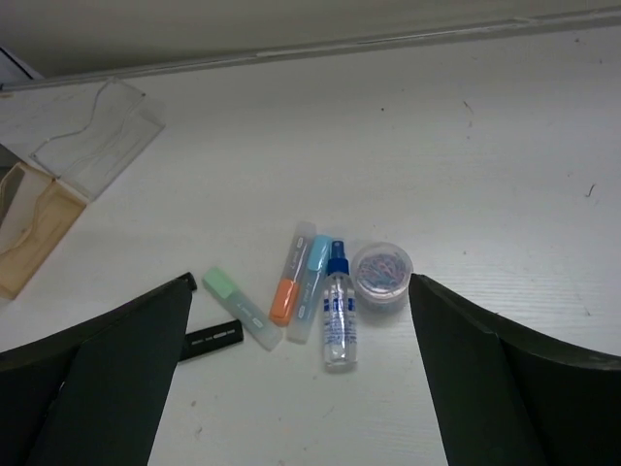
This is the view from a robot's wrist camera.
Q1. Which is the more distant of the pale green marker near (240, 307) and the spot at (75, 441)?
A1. pale green marker near (240, 307)

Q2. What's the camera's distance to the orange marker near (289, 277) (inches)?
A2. 16.4

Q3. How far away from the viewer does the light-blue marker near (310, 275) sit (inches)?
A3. 16.3

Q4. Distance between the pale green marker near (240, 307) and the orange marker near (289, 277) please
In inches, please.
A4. 2.4

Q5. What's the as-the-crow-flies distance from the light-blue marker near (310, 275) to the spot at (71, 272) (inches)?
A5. 12.5

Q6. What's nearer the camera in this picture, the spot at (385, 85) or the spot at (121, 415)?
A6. spot at (121, 415)

